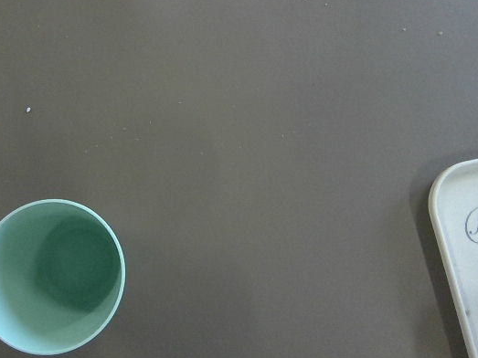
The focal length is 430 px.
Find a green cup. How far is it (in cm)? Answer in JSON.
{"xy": [49, 278], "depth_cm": 29.0}
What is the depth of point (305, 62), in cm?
33.6
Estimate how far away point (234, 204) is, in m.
0.31
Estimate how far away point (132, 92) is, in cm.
32.0
